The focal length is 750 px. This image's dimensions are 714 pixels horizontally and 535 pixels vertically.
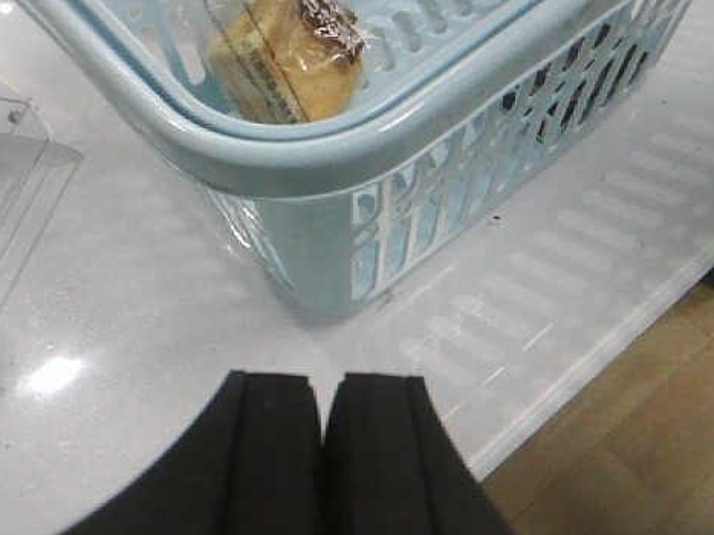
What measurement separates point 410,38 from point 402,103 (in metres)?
0.271

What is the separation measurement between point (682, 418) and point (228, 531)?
1.271 metres

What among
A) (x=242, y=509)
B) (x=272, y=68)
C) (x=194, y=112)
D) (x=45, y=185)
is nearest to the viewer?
(x=242, y=509)

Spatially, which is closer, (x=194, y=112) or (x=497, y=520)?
(x=497, y=520)

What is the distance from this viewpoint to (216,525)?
0.248ft

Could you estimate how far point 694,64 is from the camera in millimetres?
456

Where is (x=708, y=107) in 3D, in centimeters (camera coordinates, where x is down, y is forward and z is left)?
(-9.1, 44.0, -20.1)

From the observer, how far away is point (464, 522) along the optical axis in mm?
81

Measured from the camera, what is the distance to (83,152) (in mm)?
453

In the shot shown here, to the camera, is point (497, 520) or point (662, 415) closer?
point (497, 520)

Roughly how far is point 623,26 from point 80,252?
0.300 metres

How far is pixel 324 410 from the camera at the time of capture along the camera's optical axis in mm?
369

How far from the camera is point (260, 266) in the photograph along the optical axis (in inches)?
15.96

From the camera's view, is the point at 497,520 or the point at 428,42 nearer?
the point at 497,520

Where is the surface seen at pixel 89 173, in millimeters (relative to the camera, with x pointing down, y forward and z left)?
(-56, 445, 161)

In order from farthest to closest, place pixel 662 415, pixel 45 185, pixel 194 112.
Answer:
1. pixel 662 415
2. pixel 45 185
3. pixel 194 112

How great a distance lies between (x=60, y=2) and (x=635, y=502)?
1.136 metres

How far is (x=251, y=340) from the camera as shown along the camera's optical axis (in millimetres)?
386

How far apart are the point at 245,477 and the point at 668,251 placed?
357 mm

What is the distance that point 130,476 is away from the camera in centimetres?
35.5

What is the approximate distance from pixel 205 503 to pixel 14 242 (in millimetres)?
393

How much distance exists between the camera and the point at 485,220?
1.351ft

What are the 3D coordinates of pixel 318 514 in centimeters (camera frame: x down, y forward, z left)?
(2.7, 8.3, 0.4)
